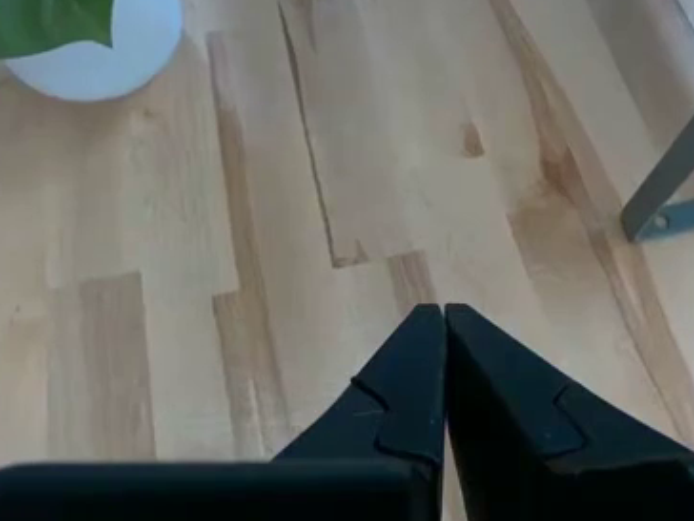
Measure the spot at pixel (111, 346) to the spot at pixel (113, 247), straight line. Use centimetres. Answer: 4.8
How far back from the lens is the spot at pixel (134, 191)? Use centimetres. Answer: 31.4
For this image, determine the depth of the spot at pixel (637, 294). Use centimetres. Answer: 28.0
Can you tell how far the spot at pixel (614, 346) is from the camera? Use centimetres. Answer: 27.2
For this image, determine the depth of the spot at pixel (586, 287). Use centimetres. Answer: 28.3
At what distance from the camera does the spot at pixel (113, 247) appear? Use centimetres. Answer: 30.4
